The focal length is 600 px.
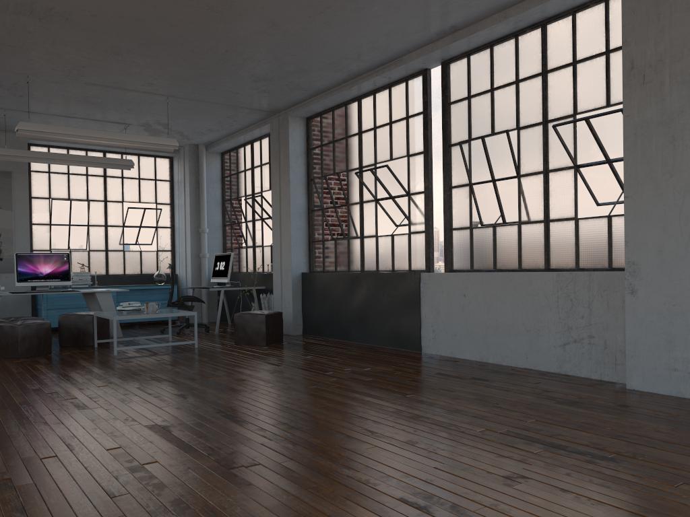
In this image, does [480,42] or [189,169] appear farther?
[189,169]

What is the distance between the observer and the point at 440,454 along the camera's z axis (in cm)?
302

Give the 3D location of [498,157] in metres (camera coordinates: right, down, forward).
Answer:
(1.49, -1.14, 5.81)

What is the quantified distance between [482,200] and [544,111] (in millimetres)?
1104

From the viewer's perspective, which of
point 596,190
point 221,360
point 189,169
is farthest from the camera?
point 189,169

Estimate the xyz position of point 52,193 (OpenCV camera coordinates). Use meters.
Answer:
(-5.07, -1.41, 10.34)

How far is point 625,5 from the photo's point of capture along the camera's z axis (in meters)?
4.48

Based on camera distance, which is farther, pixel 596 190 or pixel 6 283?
pixel 6 283

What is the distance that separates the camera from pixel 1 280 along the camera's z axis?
31.5 feet

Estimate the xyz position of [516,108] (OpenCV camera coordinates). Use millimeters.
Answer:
(1635, -1588, 5694)

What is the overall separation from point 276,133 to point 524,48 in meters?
4.24

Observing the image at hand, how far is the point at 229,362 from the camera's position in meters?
6.18

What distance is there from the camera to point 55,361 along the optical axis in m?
6.44

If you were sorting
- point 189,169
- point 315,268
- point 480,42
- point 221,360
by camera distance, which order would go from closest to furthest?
point 480,42 < point 221,360 < point 315,268 < point 189,169

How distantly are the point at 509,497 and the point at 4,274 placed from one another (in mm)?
9527

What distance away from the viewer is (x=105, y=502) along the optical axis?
2.48 meters

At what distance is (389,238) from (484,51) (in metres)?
2.37

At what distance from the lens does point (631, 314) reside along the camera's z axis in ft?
14.7

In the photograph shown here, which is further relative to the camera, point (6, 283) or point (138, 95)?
point (6, 283)

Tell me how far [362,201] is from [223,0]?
10.5ft

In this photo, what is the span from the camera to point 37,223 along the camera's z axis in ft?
33.5

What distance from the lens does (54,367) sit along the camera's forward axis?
19.8ft

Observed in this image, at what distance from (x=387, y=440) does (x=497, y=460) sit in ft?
2.05
